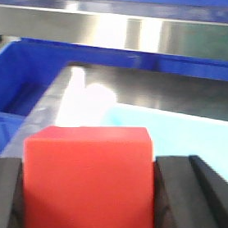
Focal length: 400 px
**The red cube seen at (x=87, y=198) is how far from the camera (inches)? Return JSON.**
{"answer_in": 4.3}

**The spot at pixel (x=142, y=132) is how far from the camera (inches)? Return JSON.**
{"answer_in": 4.6}

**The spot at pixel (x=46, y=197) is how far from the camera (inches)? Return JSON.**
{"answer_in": 4.3}

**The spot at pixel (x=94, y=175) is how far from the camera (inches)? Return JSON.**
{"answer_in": 4.3}

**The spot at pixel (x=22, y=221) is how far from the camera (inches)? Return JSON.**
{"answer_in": 4.2}

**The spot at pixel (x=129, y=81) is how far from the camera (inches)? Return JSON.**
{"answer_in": 24.2}

